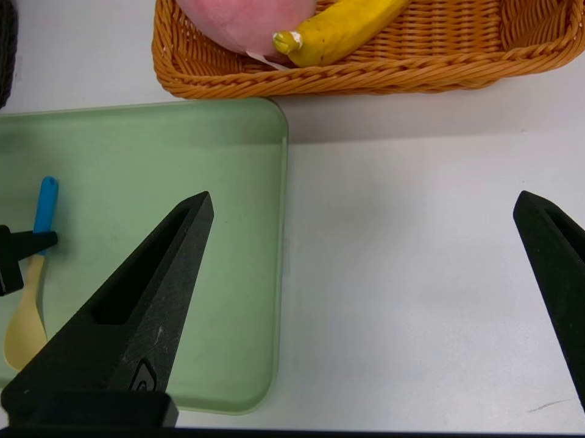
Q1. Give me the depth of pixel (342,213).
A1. 33.2 cm

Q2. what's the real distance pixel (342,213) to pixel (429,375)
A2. 14.4 cm

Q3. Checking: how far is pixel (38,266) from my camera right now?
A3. 40.1 cm

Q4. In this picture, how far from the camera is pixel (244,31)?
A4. 28.2 cm

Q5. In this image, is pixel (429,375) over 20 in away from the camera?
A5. no

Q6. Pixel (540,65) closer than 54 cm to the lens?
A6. yes

